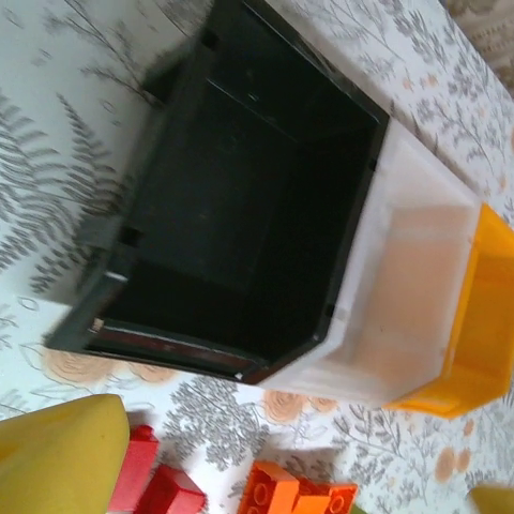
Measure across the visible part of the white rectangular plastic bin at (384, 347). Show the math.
Real size ≈ 18.0 cm
Opposite edges: (342, 398), (453, 174)
Apparent size = sqrt((453 - 342)^2 + (398 - 174)^2) = 250 px
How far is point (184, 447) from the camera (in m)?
0.263
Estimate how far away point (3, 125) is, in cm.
19.4
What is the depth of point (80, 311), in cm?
17.0
